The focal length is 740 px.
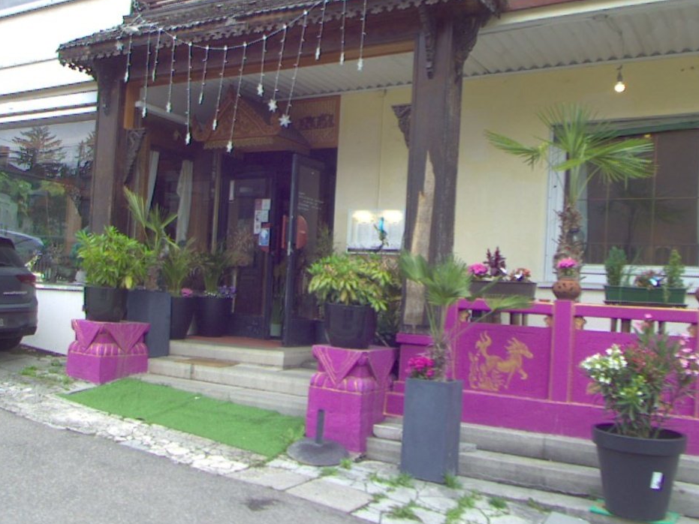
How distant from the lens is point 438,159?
6.41 meters

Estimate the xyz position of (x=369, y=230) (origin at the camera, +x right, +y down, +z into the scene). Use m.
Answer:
(0.22, -0.36, 8.68)

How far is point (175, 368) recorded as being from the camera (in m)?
7.86

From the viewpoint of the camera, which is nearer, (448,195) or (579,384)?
(579,384)

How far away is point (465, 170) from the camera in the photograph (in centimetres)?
819

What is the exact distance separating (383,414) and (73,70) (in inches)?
223

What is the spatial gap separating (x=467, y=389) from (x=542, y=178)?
264cm

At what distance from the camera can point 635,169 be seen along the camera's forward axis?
6.33 meters

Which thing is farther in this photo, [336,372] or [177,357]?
[177,357]

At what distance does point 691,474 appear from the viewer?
17.2 ft

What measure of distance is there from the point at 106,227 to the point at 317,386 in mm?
3084

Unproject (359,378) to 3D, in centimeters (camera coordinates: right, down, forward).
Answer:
(7, 92, 606)

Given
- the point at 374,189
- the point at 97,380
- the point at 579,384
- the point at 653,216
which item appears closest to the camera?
the point at 579,384

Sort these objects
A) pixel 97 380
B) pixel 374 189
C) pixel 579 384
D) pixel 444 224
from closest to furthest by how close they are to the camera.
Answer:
pixel 579 384 < pixel 444 224 < pixel 97 380 < pixel 374 189

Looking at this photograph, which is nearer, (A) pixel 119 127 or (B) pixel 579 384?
(B) pixel 579 384

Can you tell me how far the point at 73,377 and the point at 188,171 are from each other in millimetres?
3338

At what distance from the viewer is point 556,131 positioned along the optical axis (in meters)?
6.93

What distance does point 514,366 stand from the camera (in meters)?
6.12

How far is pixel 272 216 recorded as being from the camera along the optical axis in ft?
35.9

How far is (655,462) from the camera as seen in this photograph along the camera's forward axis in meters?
4.71

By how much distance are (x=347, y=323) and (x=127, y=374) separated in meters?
2.95

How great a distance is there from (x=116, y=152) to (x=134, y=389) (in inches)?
104

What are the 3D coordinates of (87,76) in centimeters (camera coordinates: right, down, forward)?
(-321, -219, 892)
